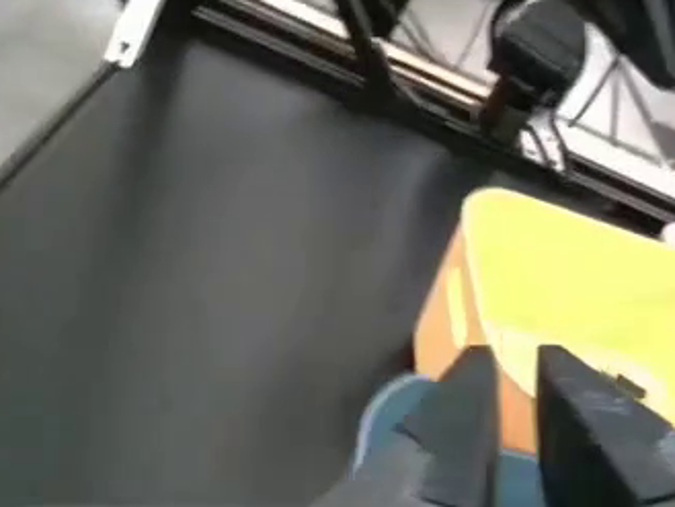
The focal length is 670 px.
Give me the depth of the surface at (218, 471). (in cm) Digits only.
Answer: 37.9
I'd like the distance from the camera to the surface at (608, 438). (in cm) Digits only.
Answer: 6.9
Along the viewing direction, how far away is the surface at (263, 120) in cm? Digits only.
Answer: 65.0
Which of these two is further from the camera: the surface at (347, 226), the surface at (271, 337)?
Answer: surface at (347, 226)
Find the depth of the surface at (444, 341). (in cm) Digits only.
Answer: 41.7
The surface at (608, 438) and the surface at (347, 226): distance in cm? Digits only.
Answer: 50.8
